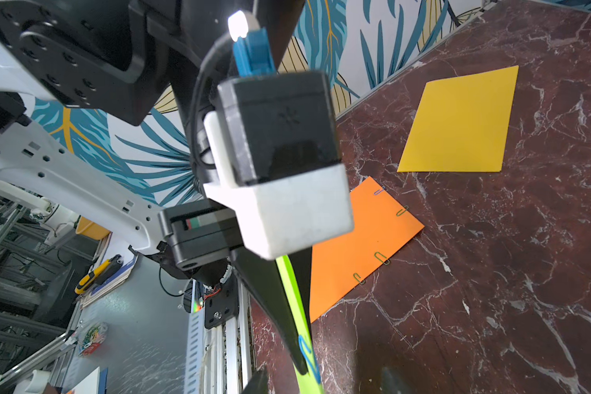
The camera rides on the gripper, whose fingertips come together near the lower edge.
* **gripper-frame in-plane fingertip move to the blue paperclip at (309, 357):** left by 0.9 centimetres, down by 3.4 centimetres
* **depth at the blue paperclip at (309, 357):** 14.4 centimetres
